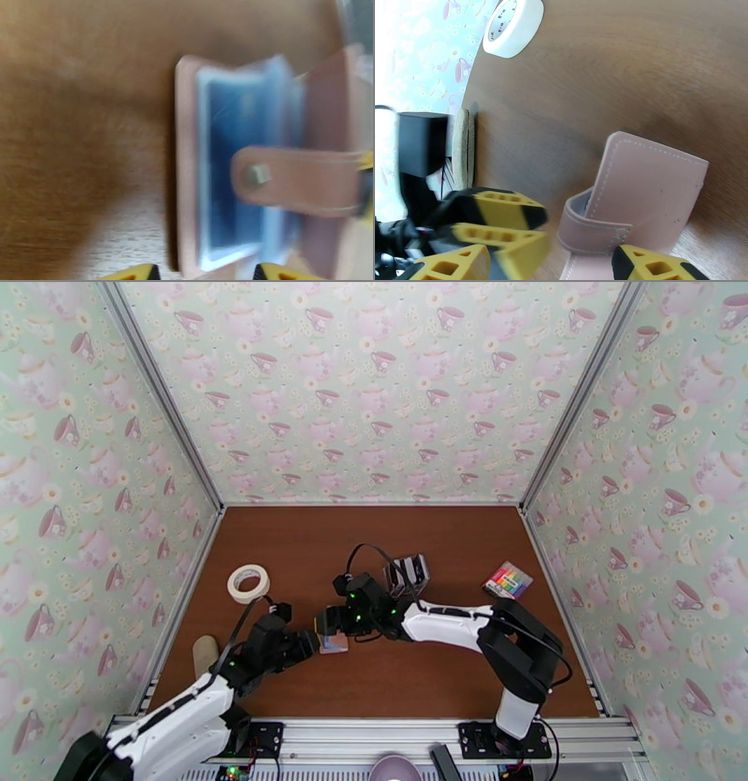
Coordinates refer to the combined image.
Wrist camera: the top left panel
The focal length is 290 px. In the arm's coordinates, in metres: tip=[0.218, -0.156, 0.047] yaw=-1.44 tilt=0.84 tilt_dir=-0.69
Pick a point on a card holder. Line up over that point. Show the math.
Card holder: pixel (244, 188)
Where the gripper would land: (160, 240)
Offset right in the image ≈ 0.023 m
Offset up in the image ≈ 0.026 m
Image right, in the arm's axes = (cos(yaw), sin(yaw)) = (cos(-1.44), sin(-1.44)) = (0.130, -0.991)
Image up, in the arm's axes = (-sin(yaw), cos(yaw)) = (0.991, 0.130)
Move = offset right × image right + offset up × image up = 0.023 × (0.130, -0.991) + 0.026 × (0.991, 0.130) = (0.029, -0.019) m
Target = tip + move = (0.218, -0.156) + (0.029, -0.019) = (0.247, -0.175) m
Distance to move = √(0.029² + (-0.019)²) = 0.035 m
Lined up to begin with (within 0.02 m)? 0.035 ≥ 0.02, so no
